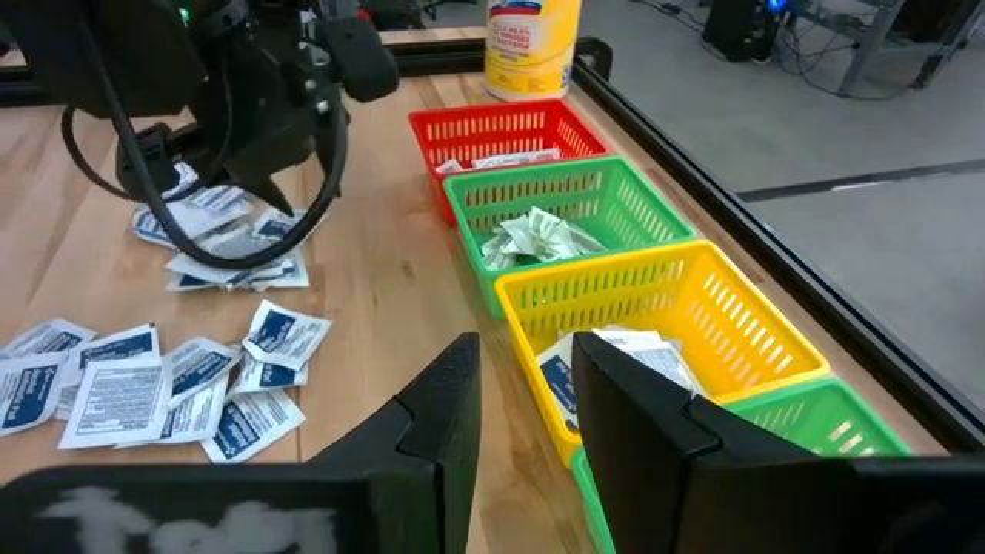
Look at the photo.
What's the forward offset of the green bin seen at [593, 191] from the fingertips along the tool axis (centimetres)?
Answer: 32.3 cm
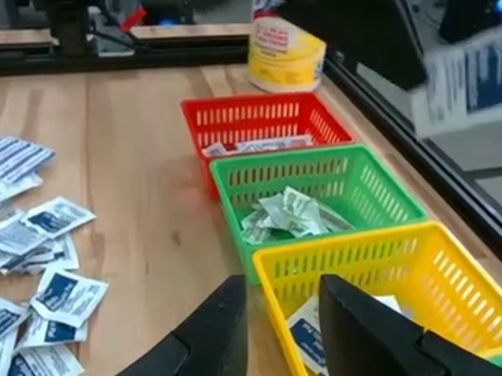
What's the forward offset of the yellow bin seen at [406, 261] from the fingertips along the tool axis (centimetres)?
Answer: 22.7 cm
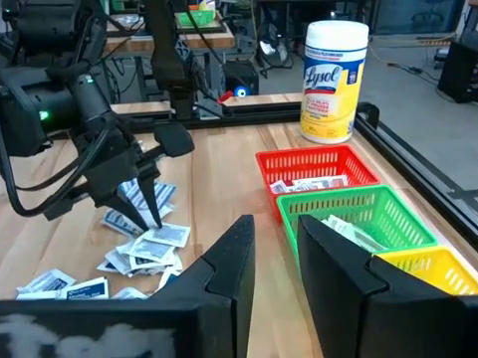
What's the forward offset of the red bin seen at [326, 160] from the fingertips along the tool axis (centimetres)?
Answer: 40.4 cm
